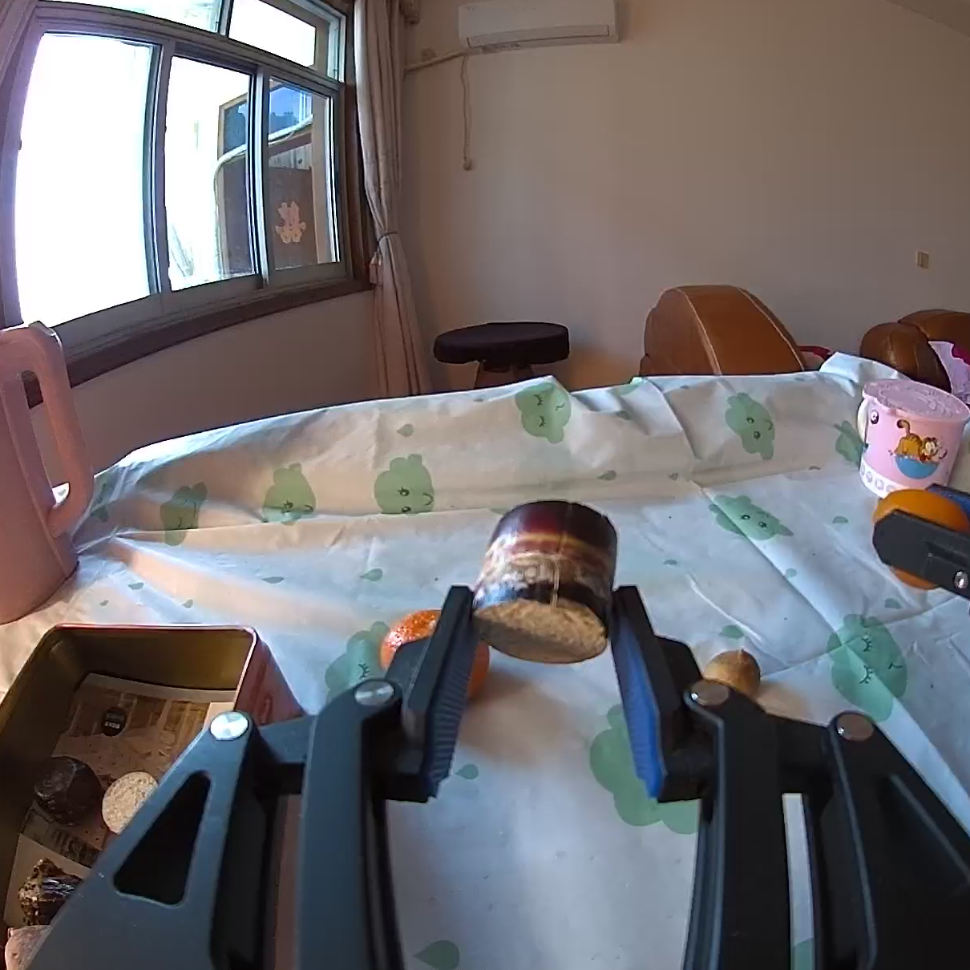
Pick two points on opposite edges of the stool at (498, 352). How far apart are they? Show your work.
True span ≈ 51.3 cm
Endpoints: (447, 363), (567, 339)
Apparent span = √((567 − 447)² + (363 − 339)²) = 122 px
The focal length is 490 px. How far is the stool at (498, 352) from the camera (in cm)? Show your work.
Distance from the camera = focal length × true span ÷ apparent span = 490 × 51.3 ÷ 122 = 206.0 cm
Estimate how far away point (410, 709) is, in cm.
7.4
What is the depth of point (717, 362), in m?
1.189
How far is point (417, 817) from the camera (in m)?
0.142
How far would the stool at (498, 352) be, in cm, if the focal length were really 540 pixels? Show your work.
Distance from the camera = focal length × true span ÷ apparent span = 540 × 51.3 ÷ 122 = 227.1 cm
